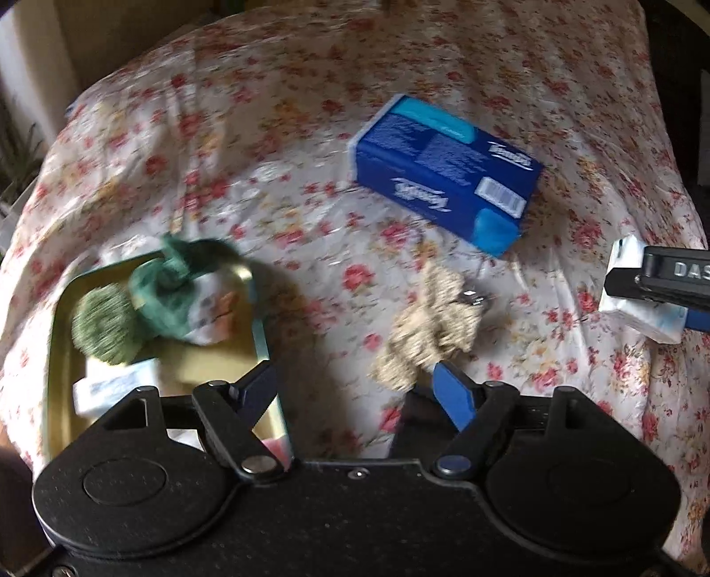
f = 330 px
- point [489, 312] depth value: 0.26 m
- point [246, 547] depth (from camera): 0.04 m
- straight-line distance point [489, 312] to point [232, 153]: 0.28 m
- point [320, 34] range from camera: 0.36 m
- measured distance point [246, 547] to point [390, 71]: 0.51 m
